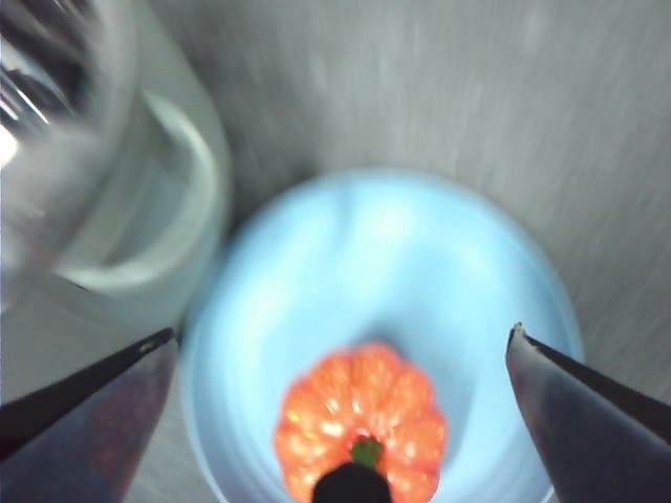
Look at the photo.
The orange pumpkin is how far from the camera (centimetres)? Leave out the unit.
20.3

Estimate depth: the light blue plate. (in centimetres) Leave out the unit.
27.8

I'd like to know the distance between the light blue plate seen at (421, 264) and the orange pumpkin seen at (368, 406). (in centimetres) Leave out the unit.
10.1

